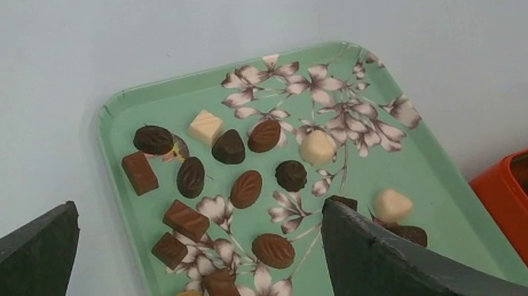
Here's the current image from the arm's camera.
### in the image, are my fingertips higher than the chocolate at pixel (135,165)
No.

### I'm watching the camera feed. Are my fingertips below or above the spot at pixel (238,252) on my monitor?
In the photo, the fingertips are above the spot at pixel (238,252).

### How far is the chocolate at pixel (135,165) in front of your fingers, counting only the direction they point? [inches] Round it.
Roughly 6 inches ahead of the tips.

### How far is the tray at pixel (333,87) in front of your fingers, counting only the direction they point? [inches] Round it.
Roughly 11 inches ahead of the tips.

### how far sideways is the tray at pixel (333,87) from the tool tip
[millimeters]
Roughly 139 millimeters right for the tray at pixel (333,87).

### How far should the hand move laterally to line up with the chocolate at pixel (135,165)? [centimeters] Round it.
From here, 6 centimeters left.

